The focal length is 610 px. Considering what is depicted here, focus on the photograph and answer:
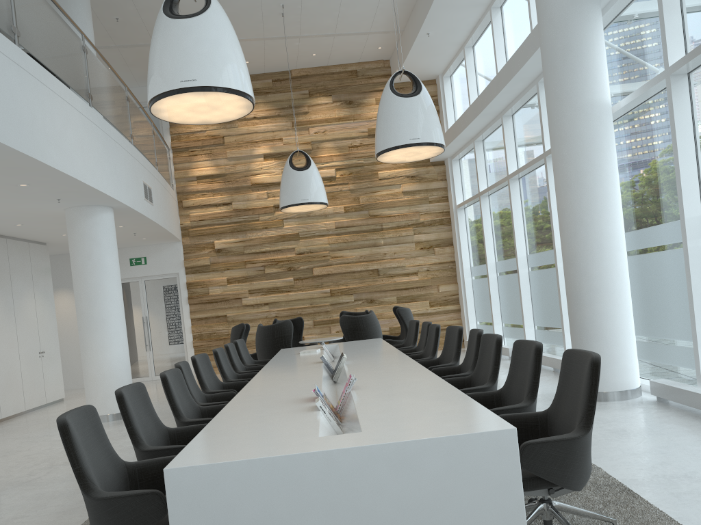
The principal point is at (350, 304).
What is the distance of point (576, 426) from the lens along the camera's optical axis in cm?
287

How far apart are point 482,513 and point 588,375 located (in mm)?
846

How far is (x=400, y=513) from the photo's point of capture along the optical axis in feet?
8.44

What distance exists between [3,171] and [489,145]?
8374 mm

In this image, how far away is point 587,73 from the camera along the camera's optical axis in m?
6.36

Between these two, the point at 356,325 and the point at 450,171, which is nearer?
the point at 356,325

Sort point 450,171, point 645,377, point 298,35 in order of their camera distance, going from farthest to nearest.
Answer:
point 450,171, point 298,35, point 645,377

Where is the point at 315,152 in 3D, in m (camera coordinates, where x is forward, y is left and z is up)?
(13.81, 0.79, 3.47)

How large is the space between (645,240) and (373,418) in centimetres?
495

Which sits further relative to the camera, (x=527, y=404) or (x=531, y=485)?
(x=527, y=404)

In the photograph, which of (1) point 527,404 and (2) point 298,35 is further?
(2) point 298,35

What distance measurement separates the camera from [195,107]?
199 inches

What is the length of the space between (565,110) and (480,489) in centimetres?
512

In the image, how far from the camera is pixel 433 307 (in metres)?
13.8

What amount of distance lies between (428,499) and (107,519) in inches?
55.3

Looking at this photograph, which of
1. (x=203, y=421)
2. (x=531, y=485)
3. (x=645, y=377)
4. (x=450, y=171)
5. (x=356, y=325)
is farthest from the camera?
(x=450, y=171)

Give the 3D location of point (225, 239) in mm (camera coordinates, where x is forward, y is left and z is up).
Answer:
(13821, 2844, 1480)

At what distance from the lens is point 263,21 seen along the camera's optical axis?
37.1ft

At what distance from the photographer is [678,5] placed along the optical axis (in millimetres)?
5643

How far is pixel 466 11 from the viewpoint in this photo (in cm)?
1060

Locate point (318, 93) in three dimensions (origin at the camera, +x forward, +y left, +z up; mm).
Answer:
(13765, 722, 4795)

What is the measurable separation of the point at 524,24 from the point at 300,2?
12.9ft

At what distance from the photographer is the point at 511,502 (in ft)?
8.50
